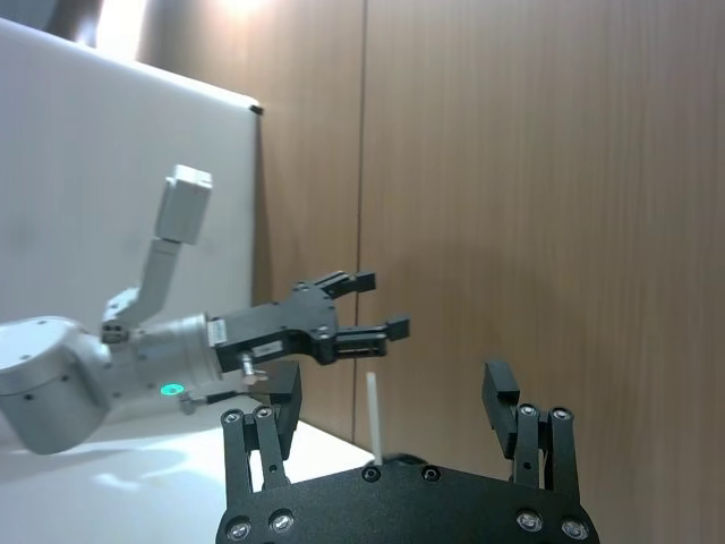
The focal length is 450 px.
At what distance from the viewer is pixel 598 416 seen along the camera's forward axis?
48.1 cm

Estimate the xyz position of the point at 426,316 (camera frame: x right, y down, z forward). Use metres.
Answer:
(0.090, 0.065, 0.649)

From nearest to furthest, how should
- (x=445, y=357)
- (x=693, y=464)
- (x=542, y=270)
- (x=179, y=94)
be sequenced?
(x=693, y=464), (x=542, y=270), (x=445, y=357), (x=179, y=94)

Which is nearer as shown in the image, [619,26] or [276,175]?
[619,26]

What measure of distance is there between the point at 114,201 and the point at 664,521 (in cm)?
88.4

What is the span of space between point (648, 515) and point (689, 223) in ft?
0.967

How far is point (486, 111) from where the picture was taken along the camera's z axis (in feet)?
1.845

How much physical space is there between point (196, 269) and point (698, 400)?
81.3cm

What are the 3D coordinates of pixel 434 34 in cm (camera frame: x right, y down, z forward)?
(9.7, -33.2, 61.8)

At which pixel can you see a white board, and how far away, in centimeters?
(113, 170), 76.3 centimeters

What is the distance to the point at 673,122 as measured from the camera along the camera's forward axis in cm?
41.8

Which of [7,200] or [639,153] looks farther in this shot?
[7,200]

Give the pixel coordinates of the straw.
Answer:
(373,414)

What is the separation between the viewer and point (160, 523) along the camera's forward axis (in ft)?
1.818

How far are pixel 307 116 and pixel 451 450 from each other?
626mm

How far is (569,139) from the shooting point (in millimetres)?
488

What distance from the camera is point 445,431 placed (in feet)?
2.073

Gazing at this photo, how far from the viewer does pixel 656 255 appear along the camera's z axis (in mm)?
435

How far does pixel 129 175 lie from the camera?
78.2 cm
